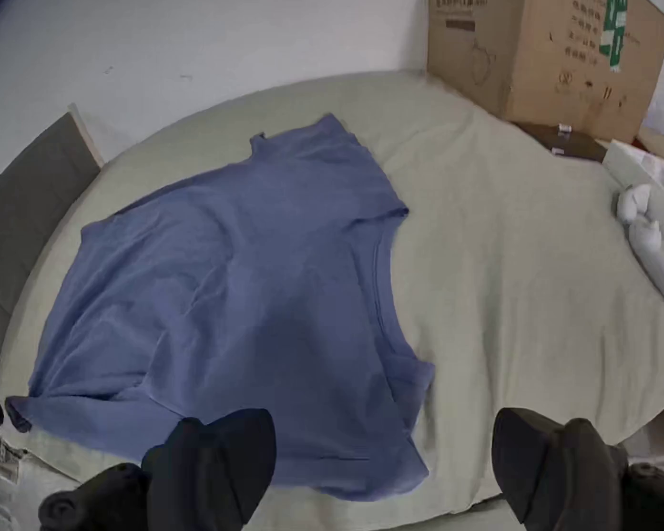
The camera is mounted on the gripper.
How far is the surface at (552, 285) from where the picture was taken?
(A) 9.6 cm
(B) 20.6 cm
B
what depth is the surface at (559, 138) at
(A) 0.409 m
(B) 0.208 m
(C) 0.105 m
A
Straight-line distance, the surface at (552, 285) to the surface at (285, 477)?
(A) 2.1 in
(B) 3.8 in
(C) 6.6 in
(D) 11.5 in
D
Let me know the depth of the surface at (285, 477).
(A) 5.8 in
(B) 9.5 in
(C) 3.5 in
A
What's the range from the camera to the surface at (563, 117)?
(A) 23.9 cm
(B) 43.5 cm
B
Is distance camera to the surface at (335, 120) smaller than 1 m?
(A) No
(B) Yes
B
